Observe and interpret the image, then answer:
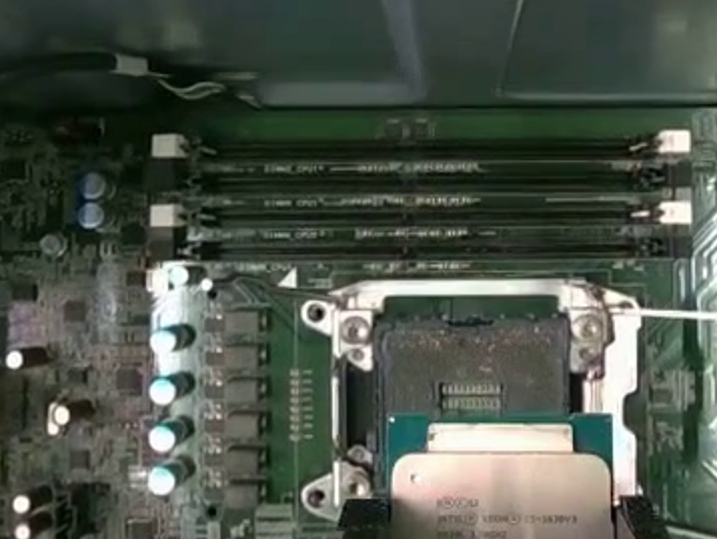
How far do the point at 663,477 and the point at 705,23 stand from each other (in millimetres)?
141

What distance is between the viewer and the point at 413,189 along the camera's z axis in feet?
0.797

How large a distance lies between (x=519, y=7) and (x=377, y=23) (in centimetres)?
3.1

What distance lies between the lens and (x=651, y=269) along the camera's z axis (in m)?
0.237

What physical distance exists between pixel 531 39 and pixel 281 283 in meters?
0.113

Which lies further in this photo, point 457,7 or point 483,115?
point 483,115

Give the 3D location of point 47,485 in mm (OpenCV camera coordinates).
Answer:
(-93, 65, 257)

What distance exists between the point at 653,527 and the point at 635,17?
10.0 cm

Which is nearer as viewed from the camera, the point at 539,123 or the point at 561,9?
the point at 561,9

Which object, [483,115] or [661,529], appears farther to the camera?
[483,115]

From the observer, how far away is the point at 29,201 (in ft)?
0.849

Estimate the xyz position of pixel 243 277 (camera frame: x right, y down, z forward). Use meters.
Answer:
(-0.035, 0.002, 0.251)

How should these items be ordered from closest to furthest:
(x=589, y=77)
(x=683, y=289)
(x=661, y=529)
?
1. (x=661, y=529)
2. (x=589, y=77)
3. (x=683, y=289)

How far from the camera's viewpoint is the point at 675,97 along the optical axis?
0.230m

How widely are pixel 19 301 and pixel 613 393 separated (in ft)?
0.599

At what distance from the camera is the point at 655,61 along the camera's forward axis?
0.192m

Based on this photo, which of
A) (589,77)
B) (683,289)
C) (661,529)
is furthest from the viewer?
(683,289)

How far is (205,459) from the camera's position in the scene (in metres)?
0.252

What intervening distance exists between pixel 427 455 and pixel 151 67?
12.5 centimetres

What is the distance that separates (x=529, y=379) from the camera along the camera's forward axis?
0.237 m

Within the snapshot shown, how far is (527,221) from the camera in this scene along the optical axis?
239 mm

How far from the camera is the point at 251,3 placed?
155mm

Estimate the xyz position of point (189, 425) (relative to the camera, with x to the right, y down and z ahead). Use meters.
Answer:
(-0.051, 0.047, 0.253)
